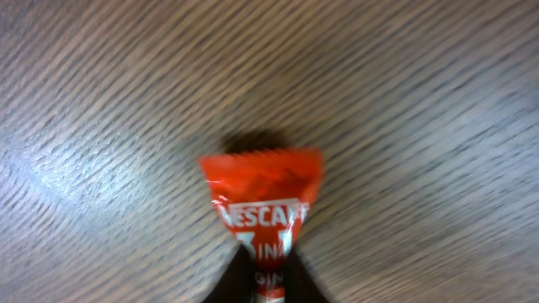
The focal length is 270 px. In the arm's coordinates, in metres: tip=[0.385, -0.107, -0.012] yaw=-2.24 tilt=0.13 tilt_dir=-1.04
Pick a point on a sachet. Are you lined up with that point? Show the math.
Sachet: pixel (261, 194)
Spot straight below the gripper: (266, 250)
Offset right in the image ≈ -0.003 m
Offset up in the image ≈ 0.027 m
Image right, in the arm's axes = (cos(yaw), sin(yaw)) = (cos(-2.24), sin(-2.24)) = (-0.620, -0.784)
Image up, in the arm's axes = (-sin(yaw), cos(yaw)) = (0.784, -0.620)
Move = offset right × image right + offset up × image up = -0.003 × (-0.620, -0.784) + 0.027 × (0.784, -0.620) = (0.023, -0.014) m
Target = tip + move = (0.385, -0.107) + (0.023, -0.014) = (0.408, -0.121) m
Length of the move = √(0.023² + (-0.014)²) = 0.027 m
Lined up (within 0.02 m)? 0.027 ≥ 0.02, so no
